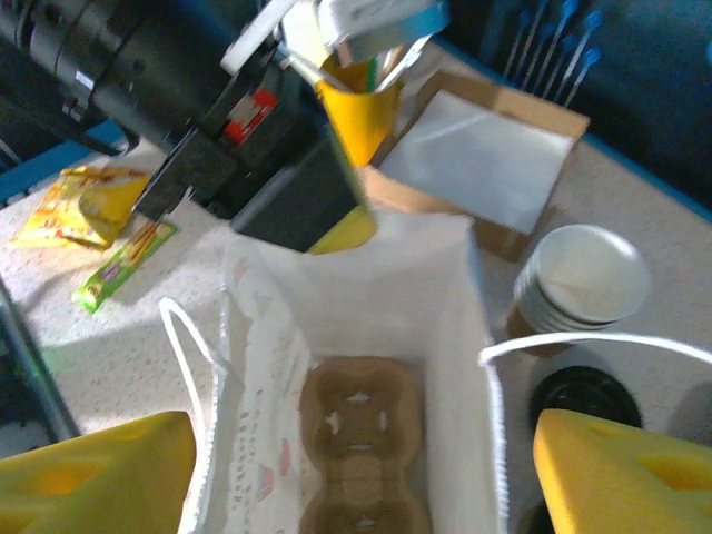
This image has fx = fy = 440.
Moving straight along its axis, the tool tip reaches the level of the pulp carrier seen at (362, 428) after 24 centimeters.
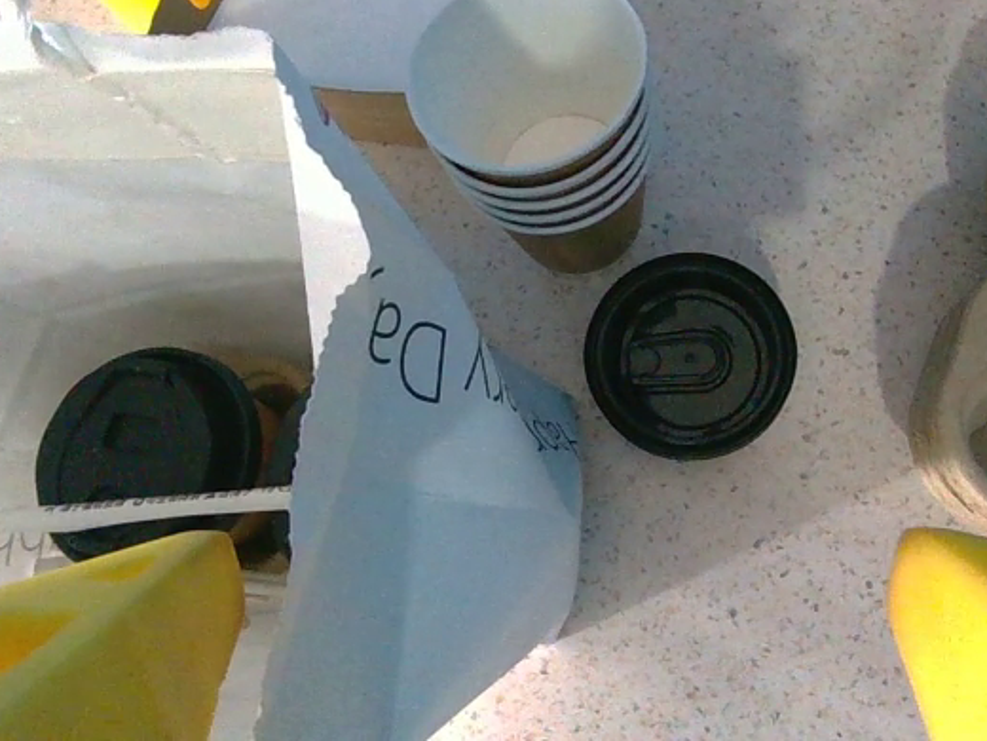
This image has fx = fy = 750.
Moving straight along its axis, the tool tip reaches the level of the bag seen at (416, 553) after 5 centimeters.
